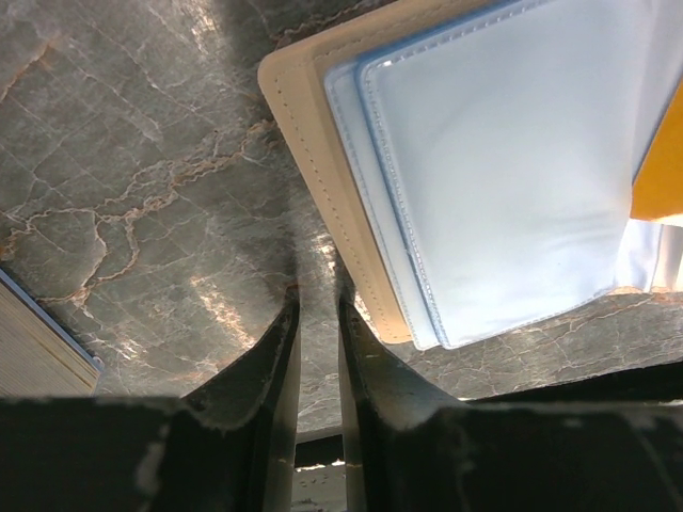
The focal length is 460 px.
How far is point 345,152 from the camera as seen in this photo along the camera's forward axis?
0.10 metres

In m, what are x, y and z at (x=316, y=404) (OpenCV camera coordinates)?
(-0.011, 0.062, 0.191)

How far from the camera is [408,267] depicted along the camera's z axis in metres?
0.12

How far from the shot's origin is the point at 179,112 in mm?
100

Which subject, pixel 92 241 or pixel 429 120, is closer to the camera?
pixel 429 120

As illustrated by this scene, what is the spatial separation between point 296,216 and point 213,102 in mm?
36

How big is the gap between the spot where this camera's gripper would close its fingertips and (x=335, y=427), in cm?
8.4

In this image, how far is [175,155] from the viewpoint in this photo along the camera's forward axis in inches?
4.23

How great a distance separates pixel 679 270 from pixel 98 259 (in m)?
0.16

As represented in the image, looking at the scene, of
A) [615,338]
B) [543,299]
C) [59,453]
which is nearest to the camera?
[59,453]

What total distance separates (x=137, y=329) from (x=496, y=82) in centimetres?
12.9

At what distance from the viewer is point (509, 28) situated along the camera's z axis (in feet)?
0.27

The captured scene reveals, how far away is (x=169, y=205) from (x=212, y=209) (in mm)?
11

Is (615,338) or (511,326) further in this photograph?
(615,338)

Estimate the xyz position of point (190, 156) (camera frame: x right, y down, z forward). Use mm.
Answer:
(-36, -24, 108)

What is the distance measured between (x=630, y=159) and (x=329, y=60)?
0.227ft

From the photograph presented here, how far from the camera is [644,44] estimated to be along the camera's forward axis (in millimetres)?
87

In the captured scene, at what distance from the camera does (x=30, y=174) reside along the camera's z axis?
0.357 feet

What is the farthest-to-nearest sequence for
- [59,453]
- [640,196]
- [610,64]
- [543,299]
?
[543,299], [640,196], [610,64], [59,453]

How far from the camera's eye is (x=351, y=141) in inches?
3.77

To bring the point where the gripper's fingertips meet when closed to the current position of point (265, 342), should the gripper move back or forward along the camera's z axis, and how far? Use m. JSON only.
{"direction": "back", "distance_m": 0.042}

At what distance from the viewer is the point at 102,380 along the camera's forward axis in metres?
0.17

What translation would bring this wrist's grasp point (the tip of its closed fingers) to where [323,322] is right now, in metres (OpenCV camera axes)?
(0.001, 0.003, 0.004)

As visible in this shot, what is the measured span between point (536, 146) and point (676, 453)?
0.255 ft

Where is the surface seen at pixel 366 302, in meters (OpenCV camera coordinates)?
(0.007, 0.014, 0.136)

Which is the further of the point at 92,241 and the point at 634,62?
the point at 92,241

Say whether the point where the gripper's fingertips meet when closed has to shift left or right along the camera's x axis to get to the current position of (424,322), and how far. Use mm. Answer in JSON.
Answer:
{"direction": "right", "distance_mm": 31}
